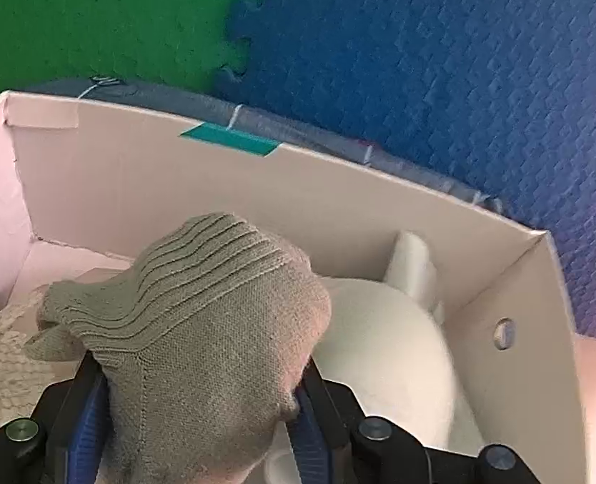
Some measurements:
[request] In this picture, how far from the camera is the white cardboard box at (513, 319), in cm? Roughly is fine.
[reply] 23 cm
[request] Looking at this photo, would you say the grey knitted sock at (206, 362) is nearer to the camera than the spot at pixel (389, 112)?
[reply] yes
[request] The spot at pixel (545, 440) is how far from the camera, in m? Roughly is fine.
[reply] 0.18 m
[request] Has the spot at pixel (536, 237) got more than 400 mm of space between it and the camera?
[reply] no
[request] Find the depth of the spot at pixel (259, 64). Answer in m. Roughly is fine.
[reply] 0.37 m
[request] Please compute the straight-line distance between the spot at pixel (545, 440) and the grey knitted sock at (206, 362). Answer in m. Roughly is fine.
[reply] 0.18 m
